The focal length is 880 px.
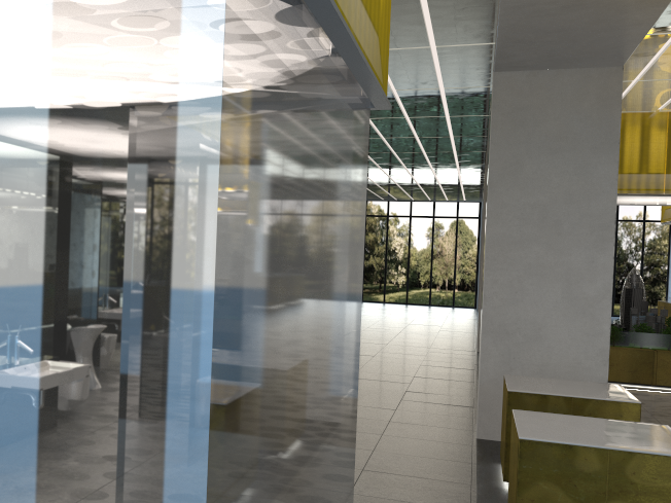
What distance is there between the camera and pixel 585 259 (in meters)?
14.0

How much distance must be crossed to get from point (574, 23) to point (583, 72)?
2.69 meters

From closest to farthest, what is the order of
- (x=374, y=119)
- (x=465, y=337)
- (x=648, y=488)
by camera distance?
(x=648, y=488) < (x=374, y=119) < (x=465, y=337)

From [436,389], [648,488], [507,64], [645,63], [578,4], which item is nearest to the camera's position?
[648,488]

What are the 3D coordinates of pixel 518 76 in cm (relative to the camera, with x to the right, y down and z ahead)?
(247, -251, 1409)

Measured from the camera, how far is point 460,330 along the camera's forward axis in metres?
35.7

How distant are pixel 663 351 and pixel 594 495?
573 inches

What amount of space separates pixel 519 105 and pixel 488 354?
143 inches

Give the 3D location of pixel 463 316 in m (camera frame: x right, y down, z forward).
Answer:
(5.62, 3.08, 45.24)

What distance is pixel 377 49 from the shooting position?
705cm

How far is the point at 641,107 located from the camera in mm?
20894

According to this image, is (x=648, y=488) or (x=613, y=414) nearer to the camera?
(x=648, y=488)

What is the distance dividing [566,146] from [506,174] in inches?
32.8

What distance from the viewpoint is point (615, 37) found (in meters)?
12.2

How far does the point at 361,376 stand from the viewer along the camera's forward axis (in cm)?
2008

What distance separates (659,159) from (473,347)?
9.40m

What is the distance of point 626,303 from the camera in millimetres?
25388

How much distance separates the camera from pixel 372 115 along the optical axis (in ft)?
71.3

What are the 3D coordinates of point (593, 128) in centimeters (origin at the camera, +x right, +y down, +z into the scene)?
(339, -171, 1395)

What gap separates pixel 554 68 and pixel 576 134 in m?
0.98

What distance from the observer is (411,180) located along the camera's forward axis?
3963 centimetres

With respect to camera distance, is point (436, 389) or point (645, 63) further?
point (436, 389)
